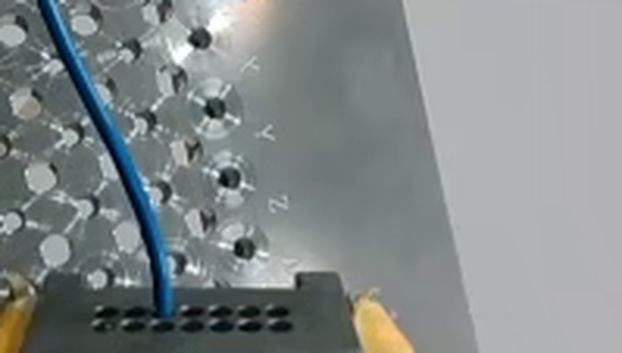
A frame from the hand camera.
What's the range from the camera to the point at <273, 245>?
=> 26.2 cm.
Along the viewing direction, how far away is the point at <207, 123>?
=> 25.9 cm.
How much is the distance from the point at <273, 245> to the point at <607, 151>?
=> 11.6 cm.
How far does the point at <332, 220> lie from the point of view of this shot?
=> 26.9 cm.
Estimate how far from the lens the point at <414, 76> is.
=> 28.1 cm.
